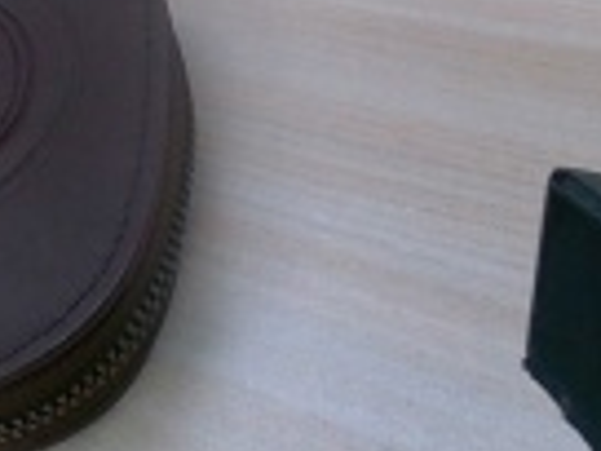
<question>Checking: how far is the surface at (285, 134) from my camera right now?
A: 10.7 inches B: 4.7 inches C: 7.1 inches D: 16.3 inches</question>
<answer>C</answer>
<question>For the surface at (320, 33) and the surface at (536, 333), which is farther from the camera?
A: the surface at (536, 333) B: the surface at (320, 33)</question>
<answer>B</answer>
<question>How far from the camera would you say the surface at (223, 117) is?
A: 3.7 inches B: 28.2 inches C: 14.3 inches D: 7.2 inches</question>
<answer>D</answer>
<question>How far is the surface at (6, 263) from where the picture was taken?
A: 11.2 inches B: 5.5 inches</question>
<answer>B</answer>
